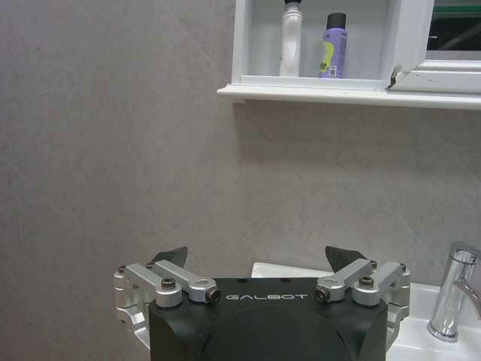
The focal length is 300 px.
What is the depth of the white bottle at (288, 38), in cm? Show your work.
True size ≈ 3.7 cm
Edge pixels: (281, 38), (300, 39)
Size in the image = √((300 - 281)² + (39 - 38)²) = 19 px
Depth = focal length × true size / size in the image = 300 × 3.7 / 19 = 58.4 cm
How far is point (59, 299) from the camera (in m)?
0.816
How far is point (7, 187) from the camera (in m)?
0.781
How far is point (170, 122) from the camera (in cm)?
68.2
